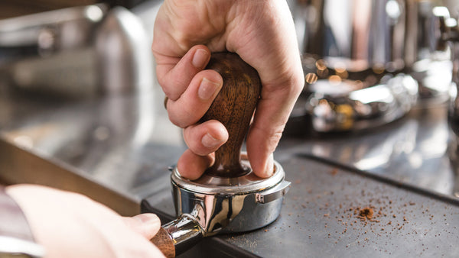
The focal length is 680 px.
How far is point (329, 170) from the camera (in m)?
0.55
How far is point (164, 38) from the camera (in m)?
0.44
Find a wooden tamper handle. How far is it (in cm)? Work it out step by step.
Position in the image: (232, 111)
Endpoints: (229, 176), (236, 54)
Apparent span = sqrt((236 - 229)^2 + (176 - 54)^2) = 122 px
True span: about 7.5 cm
Depth = focal length * true span / apparent span = 680 * 7.5 / 122 = 41.8 cm
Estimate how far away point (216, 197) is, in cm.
41.6
